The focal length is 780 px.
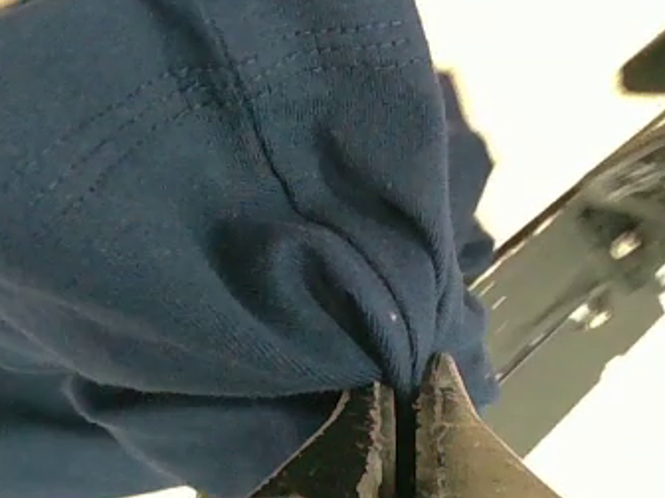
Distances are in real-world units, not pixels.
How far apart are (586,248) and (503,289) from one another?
70mm

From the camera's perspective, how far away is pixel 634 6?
0.521 metres

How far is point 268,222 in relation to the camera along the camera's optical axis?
0.140 metres

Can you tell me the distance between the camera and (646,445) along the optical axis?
523 mm

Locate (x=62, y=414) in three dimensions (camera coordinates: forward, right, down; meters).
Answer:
(0.367, -0.124, 0.077)

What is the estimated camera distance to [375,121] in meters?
0.142

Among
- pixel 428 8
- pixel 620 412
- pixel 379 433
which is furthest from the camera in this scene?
pixel 620 412

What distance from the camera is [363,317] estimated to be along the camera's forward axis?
0.432ft

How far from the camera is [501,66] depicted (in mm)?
480

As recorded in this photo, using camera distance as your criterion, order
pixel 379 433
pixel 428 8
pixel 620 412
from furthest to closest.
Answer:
pixel 620 412 → pixel 428 8 → pixel 379 433

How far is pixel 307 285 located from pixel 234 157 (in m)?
0.027

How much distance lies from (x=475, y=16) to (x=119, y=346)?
1.282ft

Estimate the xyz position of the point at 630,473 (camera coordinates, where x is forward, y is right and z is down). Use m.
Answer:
(0.517, 0.208, 0.157)

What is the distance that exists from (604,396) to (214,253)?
1.431 ft

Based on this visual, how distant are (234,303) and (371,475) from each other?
5.3 centimetres

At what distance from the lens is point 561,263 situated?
1.628 ft

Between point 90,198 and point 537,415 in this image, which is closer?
point 90,198

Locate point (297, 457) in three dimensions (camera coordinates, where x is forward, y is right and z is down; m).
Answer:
(0.093, -0.004, 0.025)

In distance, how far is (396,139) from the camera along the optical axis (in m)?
0.142

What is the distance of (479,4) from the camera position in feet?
1.555

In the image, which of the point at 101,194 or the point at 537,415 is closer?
the point at 101,194

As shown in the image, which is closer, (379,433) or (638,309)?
(379,433)

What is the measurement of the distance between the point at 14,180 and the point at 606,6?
474mm
